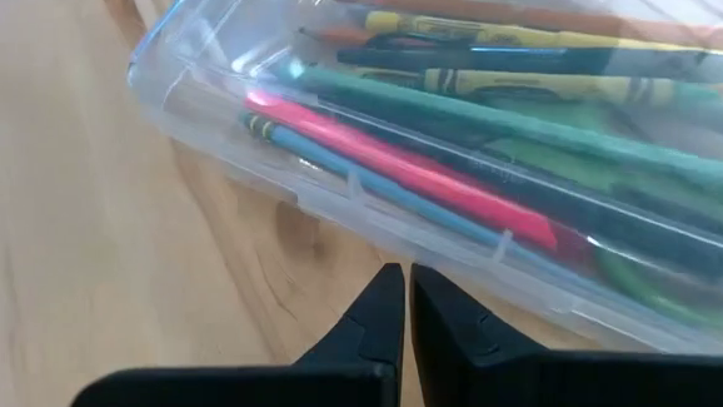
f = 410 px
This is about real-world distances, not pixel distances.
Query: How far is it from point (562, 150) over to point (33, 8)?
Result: Going straight from point (562, 150) to point (33, 8) covers 29.1 cm.
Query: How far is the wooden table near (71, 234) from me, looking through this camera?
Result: The wooden table near (71, 234) appears at a camera distance of 16.5 cm.
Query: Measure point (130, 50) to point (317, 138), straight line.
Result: The 3D distance between point (130, 50) and point (317, 138) comes to 12.0 cm.
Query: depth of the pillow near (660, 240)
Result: There isn't a pillow in this view.
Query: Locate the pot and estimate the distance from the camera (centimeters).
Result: No pot in view, so I can't say.
